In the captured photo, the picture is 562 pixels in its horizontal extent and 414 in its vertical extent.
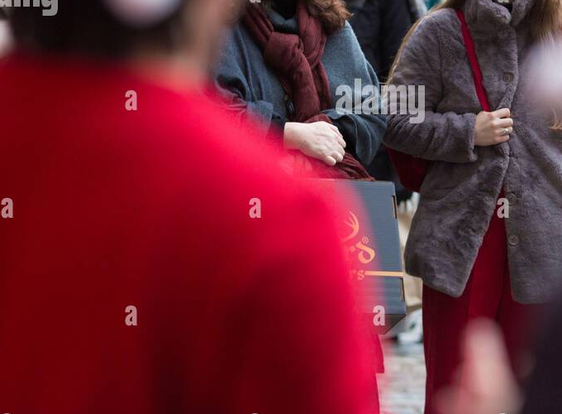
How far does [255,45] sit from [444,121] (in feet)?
2.43

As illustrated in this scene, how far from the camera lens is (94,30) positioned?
3.42 meters

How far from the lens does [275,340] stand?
3254 mm

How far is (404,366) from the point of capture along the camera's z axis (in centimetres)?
1434

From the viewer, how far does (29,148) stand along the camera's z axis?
3.39 m

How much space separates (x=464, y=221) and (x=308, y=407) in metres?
6.56

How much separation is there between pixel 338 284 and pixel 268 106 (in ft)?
21.6

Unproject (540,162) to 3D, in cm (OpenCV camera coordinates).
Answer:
(86, -15, 991)

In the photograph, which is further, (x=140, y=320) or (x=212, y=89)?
(x=212, y=89)

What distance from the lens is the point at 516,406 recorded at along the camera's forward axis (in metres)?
3.49

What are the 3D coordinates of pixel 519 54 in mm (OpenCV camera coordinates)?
(809, -517, 10110)

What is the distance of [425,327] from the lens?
33.5 feet

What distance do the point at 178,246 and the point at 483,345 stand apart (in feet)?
1.83

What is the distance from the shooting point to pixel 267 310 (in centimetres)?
325

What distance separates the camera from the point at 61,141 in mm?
3378

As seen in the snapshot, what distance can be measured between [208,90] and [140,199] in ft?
19.9

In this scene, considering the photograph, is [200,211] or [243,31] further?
[243,31]

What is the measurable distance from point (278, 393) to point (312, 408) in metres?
0.05

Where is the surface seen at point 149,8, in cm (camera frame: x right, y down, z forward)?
(-15, -22, 337)

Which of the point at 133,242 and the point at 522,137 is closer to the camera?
the point at 133,242

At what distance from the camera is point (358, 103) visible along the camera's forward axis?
10405 mm
